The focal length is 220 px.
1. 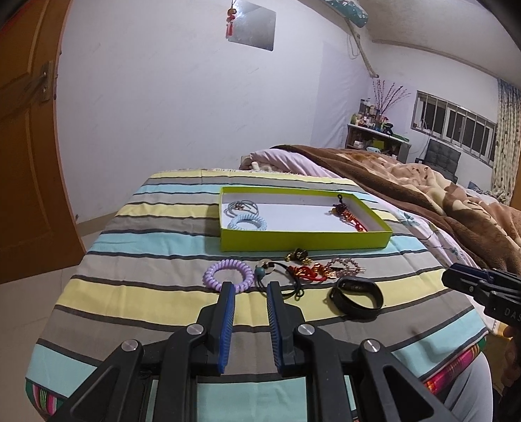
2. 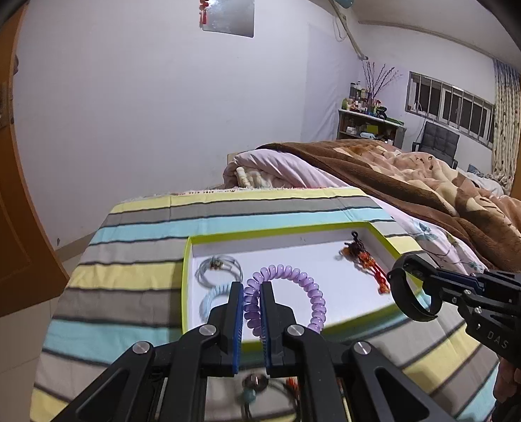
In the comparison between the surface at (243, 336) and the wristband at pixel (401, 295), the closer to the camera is the wristband at pixel (401, 295).
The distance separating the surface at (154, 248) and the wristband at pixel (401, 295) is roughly 31 cm.
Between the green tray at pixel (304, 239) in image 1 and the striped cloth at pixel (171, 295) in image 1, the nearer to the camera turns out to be the striped cloth.
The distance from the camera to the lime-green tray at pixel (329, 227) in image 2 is 31 cm.
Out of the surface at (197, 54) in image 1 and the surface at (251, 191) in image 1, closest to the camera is the surface at (251, 191) in image 1.
